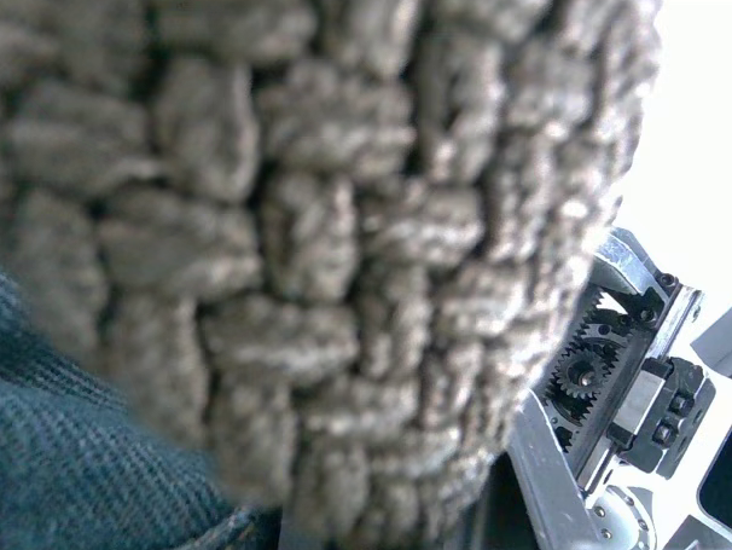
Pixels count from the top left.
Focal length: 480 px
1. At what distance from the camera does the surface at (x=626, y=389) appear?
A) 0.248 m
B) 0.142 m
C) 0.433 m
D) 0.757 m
B
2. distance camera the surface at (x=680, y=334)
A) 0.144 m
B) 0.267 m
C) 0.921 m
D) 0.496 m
A
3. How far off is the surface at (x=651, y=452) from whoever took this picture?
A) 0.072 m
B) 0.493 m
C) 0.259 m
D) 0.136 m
D
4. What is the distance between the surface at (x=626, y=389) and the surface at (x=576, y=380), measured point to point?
0.015 m
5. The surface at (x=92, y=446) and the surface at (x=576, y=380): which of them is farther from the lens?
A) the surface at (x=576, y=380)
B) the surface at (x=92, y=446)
A
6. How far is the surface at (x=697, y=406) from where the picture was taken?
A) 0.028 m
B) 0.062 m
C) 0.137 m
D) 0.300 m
C
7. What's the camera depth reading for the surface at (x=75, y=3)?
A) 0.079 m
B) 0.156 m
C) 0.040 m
C
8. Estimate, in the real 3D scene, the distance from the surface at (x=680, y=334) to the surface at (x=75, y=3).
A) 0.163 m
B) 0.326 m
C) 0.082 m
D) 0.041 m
A
